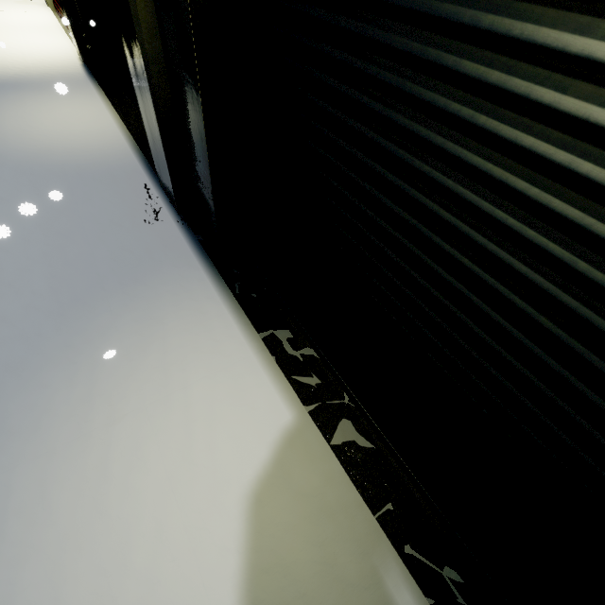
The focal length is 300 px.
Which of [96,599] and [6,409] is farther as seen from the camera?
[6,409]

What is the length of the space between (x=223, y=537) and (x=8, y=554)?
4.59 feet

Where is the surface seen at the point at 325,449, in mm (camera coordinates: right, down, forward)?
(203, 1291, 2656)

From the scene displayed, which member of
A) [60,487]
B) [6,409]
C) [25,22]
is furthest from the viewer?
[25,22]

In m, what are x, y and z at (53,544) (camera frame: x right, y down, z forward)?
(-1.70, 1.66, 2.07)

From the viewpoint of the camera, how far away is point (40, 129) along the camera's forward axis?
577 cm

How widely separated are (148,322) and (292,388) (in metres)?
1.73

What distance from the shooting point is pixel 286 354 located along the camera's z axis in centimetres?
339

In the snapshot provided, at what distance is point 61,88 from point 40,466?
6.06 m

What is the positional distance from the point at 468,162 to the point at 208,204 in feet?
10.4

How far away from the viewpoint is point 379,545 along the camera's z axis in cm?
226

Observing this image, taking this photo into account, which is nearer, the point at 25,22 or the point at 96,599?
the point at 96,599

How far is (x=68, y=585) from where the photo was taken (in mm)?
1954

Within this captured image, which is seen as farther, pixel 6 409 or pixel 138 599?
pixel 6 409

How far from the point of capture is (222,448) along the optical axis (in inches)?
101

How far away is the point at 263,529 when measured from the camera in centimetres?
225

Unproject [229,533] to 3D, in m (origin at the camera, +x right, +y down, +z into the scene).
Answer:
(-0.54, 1.69, 2.21)

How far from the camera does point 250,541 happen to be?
7.20 ft

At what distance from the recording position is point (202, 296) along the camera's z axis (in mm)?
3596

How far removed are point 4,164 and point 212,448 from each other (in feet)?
19.1

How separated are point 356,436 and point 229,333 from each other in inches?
66.1

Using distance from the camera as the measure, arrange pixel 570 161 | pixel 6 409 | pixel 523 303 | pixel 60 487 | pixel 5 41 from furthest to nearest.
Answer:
pixel 5 41 → pixel 6 409 → pixel 60 487 → pixel 523 303 → pixel 570 161

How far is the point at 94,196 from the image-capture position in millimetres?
4625
